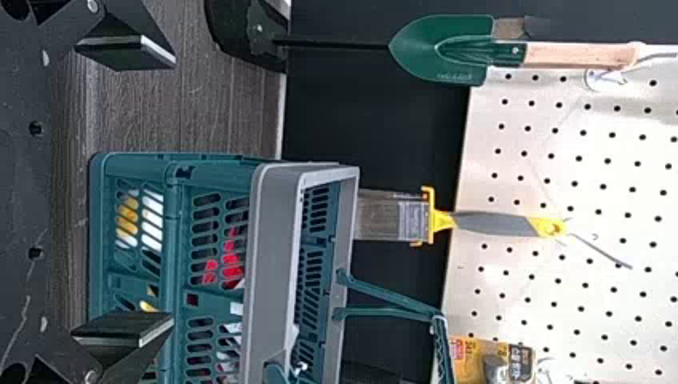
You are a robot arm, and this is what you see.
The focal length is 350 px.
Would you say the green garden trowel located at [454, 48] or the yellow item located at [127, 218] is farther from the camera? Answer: the green garden trowel
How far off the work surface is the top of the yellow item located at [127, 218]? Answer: 31 mm
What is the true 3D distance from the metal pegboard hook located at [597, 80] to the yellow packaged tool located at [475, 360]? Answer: 339 mm
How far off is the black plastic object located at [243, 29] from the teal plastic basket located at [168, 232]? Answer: 278 mm
